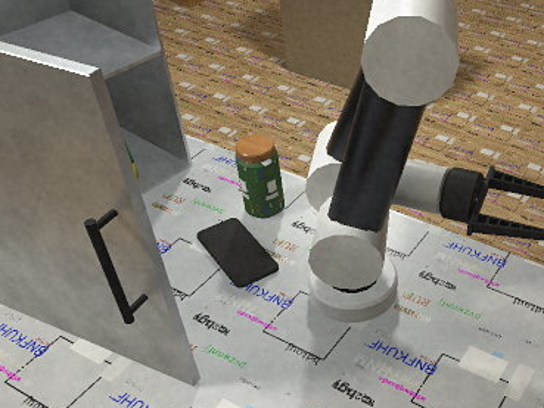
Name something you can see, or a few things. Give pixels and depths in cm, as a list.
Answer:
- phone (238, 252): 105.4 cm
- jar (260, 176): 106.5 cm

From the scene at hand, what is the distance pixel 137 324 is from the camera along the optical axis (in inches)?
33.34

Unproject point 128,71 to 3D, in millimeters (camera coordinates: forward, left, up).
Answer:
(1237, 233, 221)

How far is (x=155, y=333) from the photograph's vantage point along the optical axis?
83.7 centimetres

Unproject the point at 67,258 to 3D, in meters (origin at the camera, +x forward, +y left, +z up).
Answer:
(0.837, 0.231, -0.065)

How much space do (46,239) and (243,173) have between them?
1.084 feet

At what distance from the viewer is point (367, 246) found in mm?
840

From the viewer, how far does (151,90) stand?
1.216 metres

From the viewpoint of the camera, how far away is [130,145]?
52.12 inches

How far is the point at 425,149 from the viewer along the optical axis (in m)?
2.673

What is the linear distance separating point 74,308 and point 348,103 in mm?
435

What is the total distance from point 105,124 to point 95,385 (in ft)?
1.335

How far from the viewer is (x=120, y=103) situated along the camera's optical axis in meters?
1.327

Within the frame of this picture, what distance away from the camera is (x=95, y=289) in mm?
848
